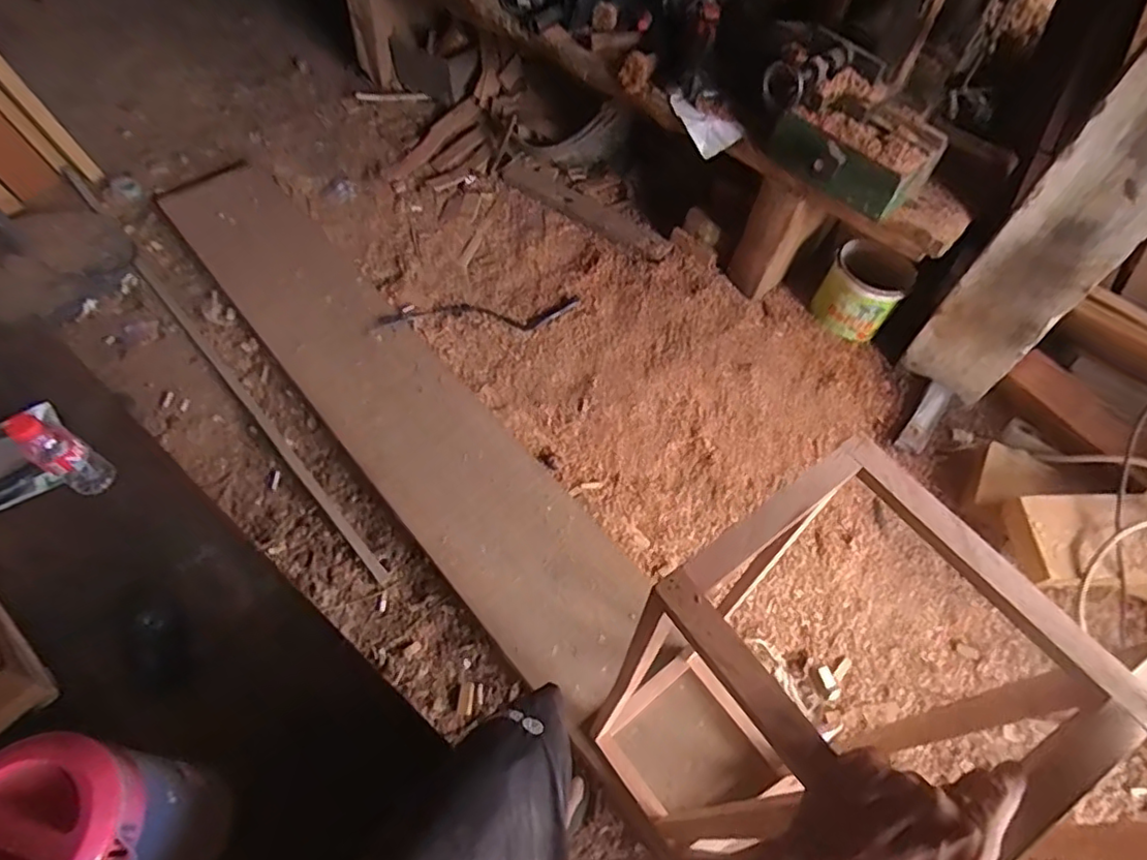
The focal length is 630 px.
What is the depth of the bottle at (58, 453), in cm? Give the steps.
Opposite edges: (8, 418), (108, 489)
Physical span ≈ 15.2 cm
Span in the image = sqrt((108 - 8)^2 + (489 - 418)^2) = 123 px
Depth = focal length * physical span / span in the image = 630 * 15.2 / 123 = 77.9 cm
